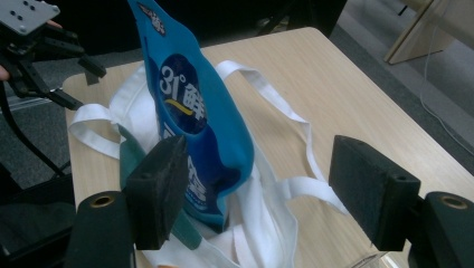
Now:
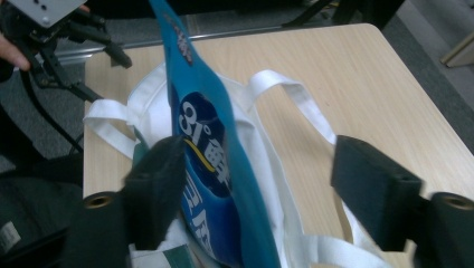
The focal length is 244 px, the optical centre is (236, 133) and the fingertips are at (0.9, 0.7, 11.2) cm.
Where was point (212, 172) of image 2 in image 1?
[190, 115]
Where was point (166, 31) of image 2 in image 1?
[141, 20]
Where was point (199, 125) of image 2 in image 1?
[176, 78]
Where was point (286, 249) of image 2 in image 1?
[266, 200]
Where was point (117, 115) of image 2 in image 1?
[102, 116]
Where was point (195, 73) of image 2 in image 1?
[168, 39]
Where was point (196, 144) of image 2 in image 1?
[175, 99]
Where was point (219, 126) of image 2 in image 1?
[191, 69]
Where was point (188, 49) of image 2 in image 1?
[161, 24]
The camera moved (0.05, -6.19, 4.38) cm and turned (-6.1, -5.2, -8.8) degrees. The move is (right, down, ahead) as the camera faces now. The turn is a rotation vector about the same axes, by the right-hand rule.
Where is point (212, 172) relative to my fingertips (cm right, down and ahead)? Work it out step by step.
Same point in image 1: (190, 115)
Lens distortion: small
With the camera's turn undone = (190, 115) rotated by (6.1, 5.2, 8.8) degrees = (217, 84)
Parallax in y = 84 - 172 = -88 px
Pixels from centre = 84 - 133 = -49 px
Depth = (focal length * move down - pixels from centre * move ahead) / parallax = (244 * (-6.19) - (-49) * 4.38) / (-88) = (-1510.36 - (-214.62)) / (-88) = -1295.74 / (-88) = 14.7 cm
Right of the camera = (x - centre x) * depth / focal length = (212 - 236) * 14.7 / 244 = -1.4 cm
Down from the camera = (y - centre y) * depth / focal length = (172 - 133) * 14.7 / 244 = 2.3 cm
From the fingertips = (right, down, depth) - fingertips = (-1.4, 2.3, 14.7) - (0.9, 0.7, 11.2) = (-2.3, 1.6, 3.5) cm
Would closing now pinch that exact spot? no
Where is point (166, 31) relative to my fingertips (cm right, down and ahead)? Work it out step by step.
Same point in image 1: (141, 20)
Lens distortion: small
With the camera's turn undone = (141, 20) rotated by (6.1, 5.2, 8.8) degrees = (182, -22)
Parallax in y = -22 - 31 = -53 px
Pixels from centre = -22 - 133 = -155 px
Depth = (focal length * move down - pixels from centre * move ahead) / parallax = (244 * (-6.19) - (-155) * 4.38) / (-53) = (-1510.36 - (-678.9)) / (-53) = -831.46 / (-53) = 15.7 cm
Right of the camera = (x - centre x) * depth / focal length = (166 - 236) * 15.7 / 244 = -4.5 cm
Down from the camera = (y - centre y) * depth / focal length = (31 - 133) * 15.7 / 244 = -6.6 cm
From the fingertips = (right, down, depth) - fingertips = (-4.5, -6.6, 15.7) - (0.9, 0.7, 11.2) = (-5.4, -7.3, 4.5) cm
Would closing now pinch that exact spot? no
